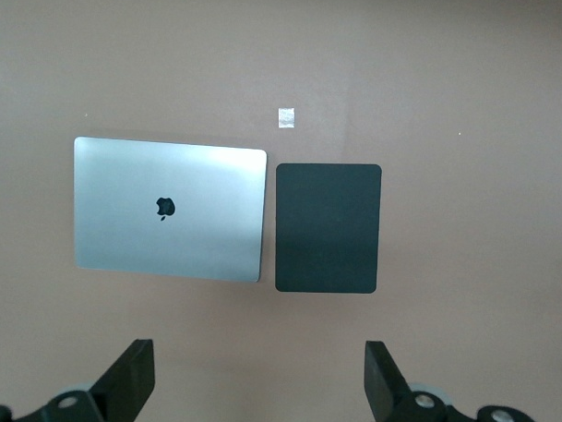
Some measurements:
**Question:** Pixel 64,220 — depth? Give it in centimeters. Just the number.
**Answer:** 58.5

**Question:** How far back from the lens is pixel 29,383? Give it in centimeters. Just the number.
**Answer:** 62.3

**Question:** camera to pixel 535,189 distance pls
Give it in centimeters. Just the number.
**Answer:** 54.8

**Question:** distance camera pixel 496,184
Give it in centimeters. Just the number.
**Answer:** 54.9

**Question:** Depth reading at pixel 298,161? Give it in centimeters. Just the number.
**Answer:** 55.8

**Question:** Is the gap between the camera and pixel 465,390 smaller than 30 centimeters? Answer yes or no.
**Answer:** no

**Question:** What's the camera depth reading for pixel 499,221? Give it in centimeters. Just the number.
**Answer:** 55.6

